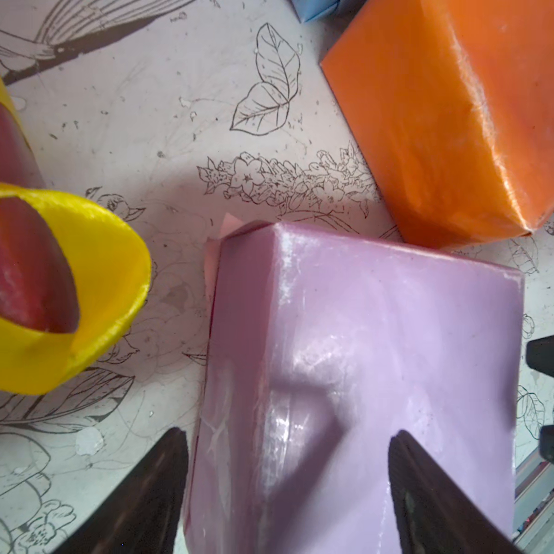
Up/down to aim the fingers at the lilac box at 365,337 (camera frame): Up.
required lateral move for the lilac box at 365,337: Right.
